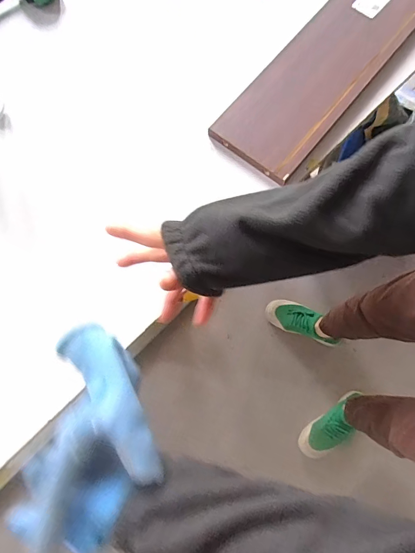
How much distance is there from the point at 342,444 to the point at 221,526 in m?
0.994

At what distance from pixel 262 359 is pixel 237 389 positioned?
133 millimetres

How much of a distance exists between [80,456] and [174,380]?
90.4cm

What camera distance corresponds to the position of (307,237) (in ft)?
1.042

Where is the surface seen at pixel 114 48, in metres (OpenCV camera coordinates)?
(-0.185, -0.455, 0.706)

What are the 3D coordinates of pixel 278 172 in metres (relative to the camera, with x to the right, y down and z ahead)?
(0.100, -0.148, 0.510)

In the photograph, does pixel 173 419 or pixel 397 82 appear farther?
pixel 173 419

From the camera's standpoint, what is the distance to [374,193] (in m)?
0.315

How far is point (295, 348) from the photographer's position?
1.252 m

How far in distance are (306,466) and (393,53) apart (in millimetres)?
1083

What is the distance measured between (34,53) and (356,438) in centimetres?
126.3

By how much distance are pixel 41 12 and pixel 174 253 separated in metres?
0.591

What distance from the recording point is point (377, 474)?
1.065 m

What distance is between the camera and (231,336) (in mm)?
1245

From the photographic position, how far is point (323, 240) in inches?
12.64

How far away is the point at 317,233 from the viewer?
315mm

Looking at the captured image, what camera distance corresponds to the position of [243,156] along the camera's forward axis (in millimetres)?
532

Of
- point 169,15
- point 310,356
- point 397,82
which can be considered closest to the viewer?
point 397,82

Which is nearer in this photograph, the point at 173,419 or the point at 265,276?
the point at 265,276

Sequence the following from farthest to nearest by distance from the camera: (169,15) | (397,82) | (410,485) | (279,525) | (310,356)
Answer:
(310,356) → (410,485) → (169,15) → (397,82) → (279,525)

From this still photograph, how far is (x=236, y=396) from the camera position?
119.8 cm

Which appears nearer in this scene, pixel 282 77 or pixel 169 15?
pixel 282 77

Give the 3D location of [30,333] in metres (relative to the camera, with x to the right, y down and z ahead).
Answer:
(-0.304, 0.098, 0.610)
